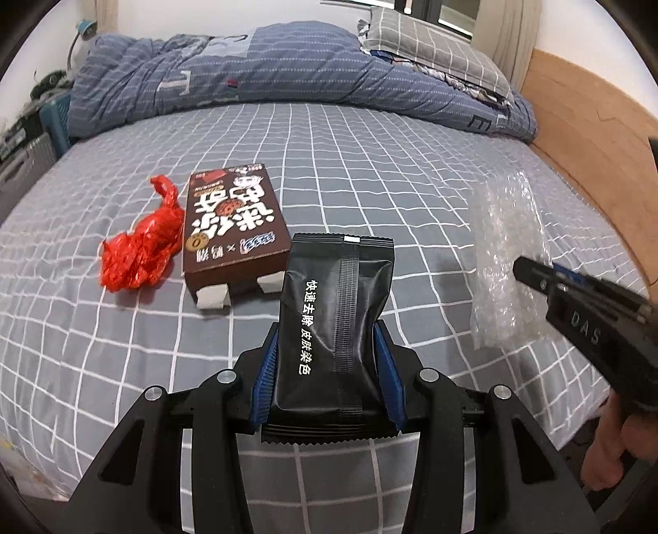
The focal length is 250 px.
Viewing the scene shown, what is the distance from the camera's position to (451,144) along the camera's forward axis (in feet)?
1.959

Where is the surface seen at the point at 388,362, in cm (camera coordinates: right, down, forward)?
(2.3, 3.4, 8.5)

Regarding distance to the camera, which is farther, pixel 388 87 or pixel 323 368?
pixel 388 87

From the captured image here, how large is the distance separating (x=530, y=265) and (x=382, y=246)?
0.107 metres

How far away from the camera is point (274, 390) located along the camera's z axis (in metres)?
0.092

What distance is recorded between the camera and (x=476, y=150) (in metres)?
0.618

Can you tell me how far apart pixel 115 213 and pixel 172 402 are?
0.350 metres

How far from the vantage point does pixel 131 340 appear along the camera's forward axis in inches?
6.52

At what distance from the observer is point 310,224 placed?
0.281 meters

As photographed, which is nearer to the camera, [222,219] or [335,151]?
[222,219]

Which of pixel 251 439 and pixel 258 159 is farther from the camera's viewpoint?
pixel 258 159

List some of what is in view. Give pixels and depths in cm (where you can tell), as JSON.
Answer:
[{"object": "brown snack box", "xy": [230, 230], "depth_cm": 19.8}, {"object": "grey checked bed sheet", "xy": [370, 173], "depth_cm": 38.6}, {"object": "black sachet", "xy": [335, 329], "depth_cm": 11.5}, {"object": "crumpled red plastic wrapper", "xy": [140, 251], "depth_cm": 18.6}, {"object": "clear bubble wrap roll", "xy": [506, 263]}]

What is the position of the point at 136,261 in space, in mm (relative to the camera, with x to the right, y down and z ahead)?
(-169, -8, 179)

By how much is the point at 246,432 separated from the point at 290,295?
0.074 meters

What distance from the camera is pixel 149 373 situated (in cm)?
15.4

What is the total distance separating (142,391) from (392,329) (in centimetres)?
21.5

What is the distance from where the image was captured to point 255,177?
25.3 cm

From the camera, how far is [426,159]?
0.475 meters
